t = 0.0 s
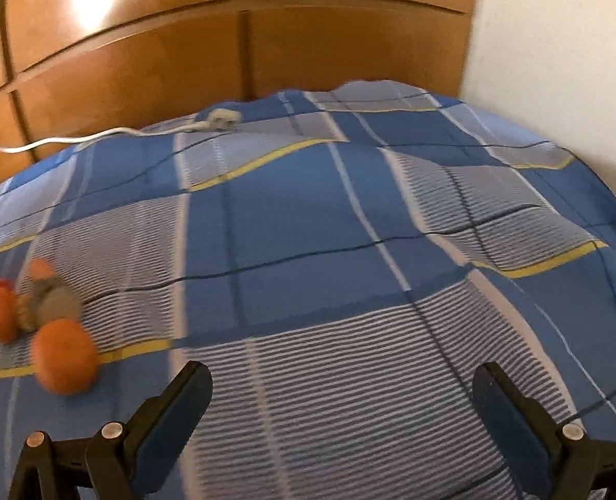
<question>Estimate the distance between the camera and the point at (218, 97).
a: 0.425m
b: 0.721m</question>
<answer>a</answer>
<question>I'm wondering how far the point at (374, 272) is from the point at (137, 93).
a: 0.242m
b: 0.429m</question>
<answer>b</answer>
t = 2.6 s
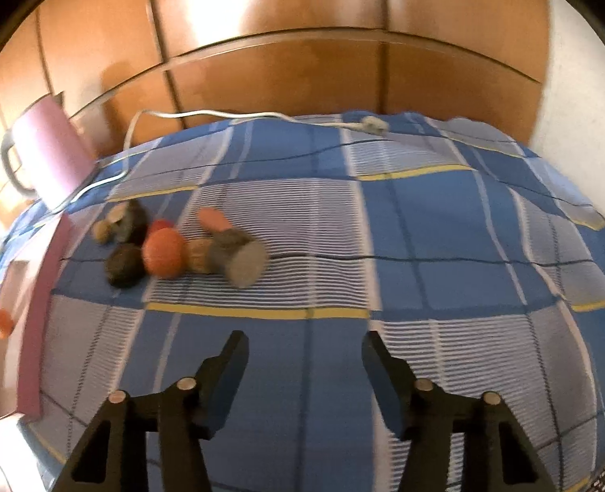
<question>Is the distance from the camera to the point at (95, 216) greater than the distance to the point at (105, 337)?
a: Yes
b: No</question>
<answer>a</answer>
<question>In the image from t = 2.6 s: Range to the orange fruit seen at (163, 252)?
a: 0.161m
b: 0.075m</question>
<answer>a</answer>
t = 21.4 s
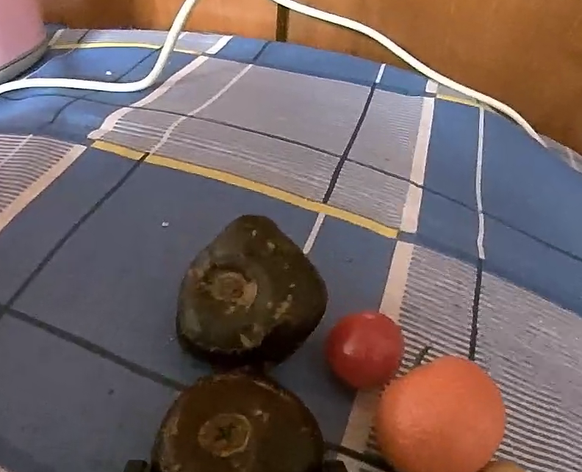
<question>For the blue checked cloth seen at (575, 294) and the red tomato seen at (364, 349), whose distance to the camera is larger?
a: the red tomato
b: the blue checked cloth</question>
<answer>b</answer>
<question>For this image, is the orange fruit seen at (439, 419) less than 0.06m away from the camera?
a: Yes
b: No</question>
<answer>b</answer>
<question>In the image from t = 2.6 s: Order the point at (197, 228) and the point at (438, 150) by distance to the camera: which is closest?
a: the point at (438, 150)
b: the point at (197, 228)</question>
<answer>b</answer>
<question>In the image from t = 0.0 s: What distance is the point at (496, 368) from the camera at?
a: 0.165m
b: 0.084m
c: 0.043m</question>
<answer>b</answer>
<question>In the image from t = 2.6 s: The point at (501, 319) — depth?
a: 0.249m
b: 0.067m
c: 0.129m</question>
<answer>c</answer>
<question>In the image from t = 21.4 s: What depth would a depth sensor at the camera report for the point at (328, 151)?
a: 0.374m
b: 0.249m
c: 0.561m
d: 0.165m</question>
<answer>b</answer>
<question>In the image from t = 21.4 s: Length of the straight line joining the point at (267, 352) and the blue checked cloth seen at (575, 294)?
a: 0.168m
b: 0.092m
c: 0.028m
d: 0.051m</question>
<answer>a</answer>
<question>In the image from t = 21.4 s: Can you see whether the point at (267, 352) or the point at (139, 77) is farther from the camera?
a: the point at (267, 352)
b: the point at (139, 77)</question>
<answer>b</answer>
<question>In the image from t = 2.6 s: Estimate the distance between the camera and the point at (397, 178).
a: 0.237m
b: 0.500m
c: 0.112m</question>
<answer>a</answer>
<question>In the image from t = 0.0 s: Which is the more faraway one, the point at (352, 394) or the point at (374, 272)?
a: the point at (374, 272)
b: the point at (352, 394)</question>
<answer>a</answer>
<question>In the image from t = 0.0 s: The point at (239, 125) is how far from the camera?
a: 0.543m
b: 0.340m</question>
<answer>b</answer>
